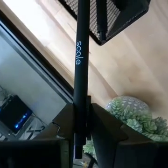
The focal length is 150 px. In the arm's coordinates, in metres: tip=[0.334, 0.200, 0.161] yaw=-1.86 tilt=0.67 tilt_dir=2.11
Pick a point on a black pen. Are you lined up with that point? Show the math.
Black pen: at (80, 70)
Where the gripper would land if it went straight down: (136, 22)
Error right in the picture ≈ -0.011 m
Error up in the picture ≈ 0.026 m, ignoring height (the point only appears below the landing spot because of the viewpoint)
Picture right, in the arm's axes = (cos(yaw), sin(yaw)) = (cos(-1.86), sin(-1.86)) = (-0.285, -0.958)
Picture up, in the arm's axes = (-sin(yaw), cos(yaw)) = (0.958, -0.285)
Move = error right · picture right + error up · picture up = -0.011 · (-0.285, -0.958) + 0.026 · (0.958, -0.285) = (0.028, 0.003) m
Goal = tip + move = (0.334, 0.200) + (0.028, 0.003) = (0.362, 0.203) m
Length of the move = √(0.028² + 0.003²) = 0.028 m
Lined up (within 0.02 m)? 0.028 ≥ 0.02, so no
